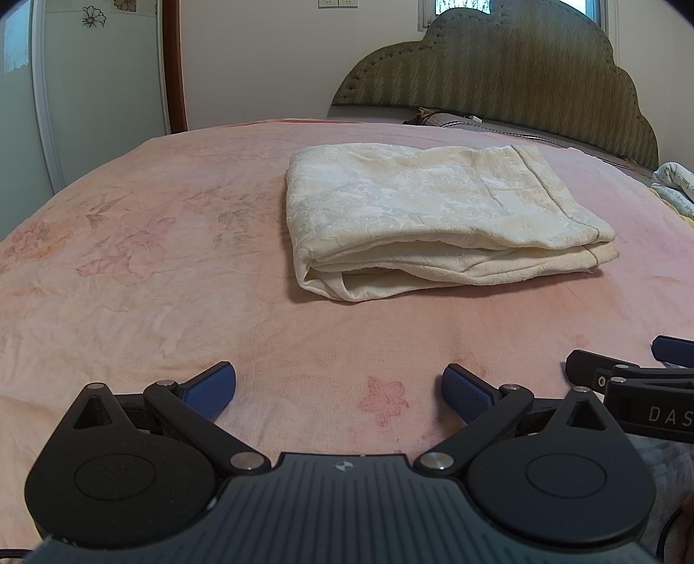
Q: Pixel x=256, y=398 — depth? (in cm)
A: 13.9 centimetres
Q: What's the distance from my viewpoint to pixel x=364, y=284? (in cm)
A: 19.4 centimetres
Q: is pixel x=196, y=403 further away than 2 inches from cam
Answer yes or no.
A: yes
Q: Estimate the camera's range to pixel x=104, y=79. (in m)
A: 0.777 metres
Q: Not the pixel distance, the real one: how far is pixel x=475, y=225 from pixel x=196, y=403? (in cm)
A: 16.7 centimetres
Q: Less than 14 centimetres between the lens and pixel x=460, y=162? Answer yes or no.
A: no
